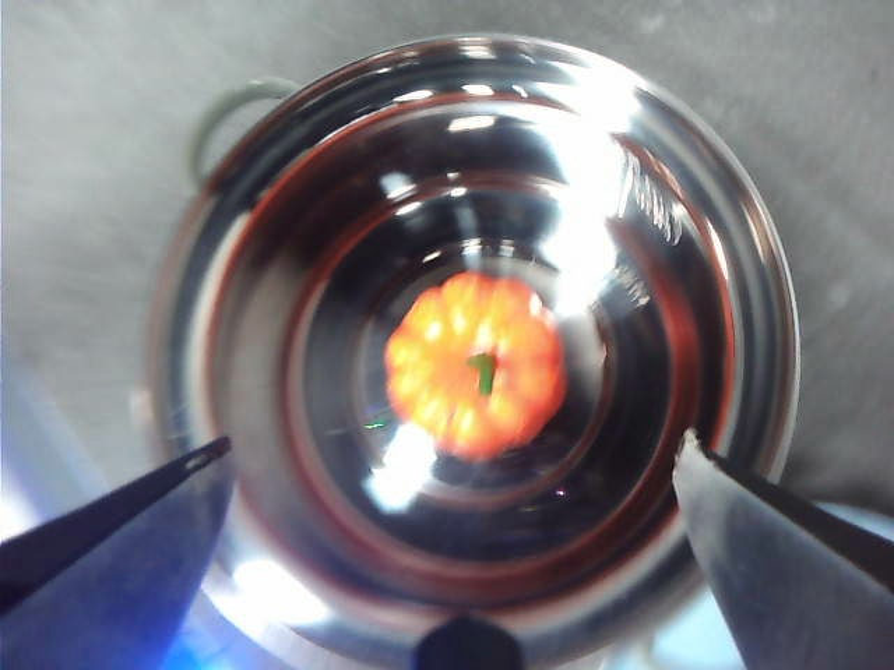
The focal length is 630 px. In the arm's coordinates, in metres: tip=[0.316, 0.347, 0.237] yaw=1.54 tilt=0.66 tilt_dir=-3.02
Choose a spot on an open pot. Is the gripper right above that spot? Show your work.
Open pot: at (475, 351)
Going straight down, the gripper lands at: (497, 486)
Offset right in the picture ≈ -0.006 m
Offset up in the picture ≈ 0.050 m
Picture right, in the arm's axes = (cos(yaw), sin(yaw)) = (cos(1.54), sin(1.54)) = (0.031, 1.000)
Picture up, in the arm's axes = (-sin(yaw), cos(yaw)) = (-1.000, 0.031)
Move = offset right · picture right + offset up · picture up = -0.006 · (0.031, 1.000) + 0.050 · (-1.000, 0.031) = (-0.050, -0.004) m
New position = tip + move = (0.316, 0.347) + (-0.050, -0.004) = (0.266, 0.343) m
Length of the move = √((-0.050)² + (-0.004)²) = 0.050 m
Lined up (within 0.02 m)? 0.050 ≥ 0.02, so no
